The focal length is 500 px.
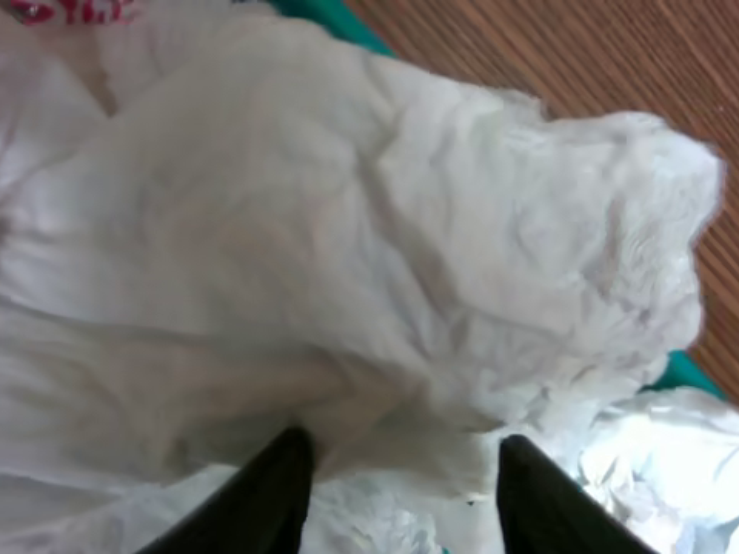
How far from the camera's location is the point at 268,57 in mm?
99

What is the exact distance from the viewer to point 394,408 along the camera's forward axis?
10.4 cm

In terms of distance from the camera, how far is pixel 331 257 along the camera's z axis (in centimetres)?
9.8

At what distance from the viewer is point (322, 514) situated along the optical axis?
0.109 meters

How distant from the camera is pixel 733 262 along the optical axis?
152mm

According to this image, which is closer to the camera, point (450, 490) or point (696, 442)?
point (450, 490)

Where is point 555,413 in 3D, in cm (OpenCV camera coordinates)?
(4.4, 3.2, 11.5)

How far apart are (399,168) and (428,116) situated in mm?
15

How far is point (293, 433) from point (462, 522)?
0.047 meters

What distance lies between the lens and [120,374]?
0.321 ft

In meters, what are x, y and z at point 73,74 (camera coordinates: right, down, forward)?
(-0.054, -0.037, 0.094)

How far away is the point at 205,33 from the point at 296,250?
0.046 metres

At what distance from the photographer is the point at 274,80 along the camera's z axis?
9.8 cm

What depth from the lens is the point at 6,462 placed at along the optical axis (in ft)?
0.309

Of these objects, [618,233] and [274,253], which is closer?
[274,253]

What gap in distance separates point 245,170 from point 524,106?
0.237 ft
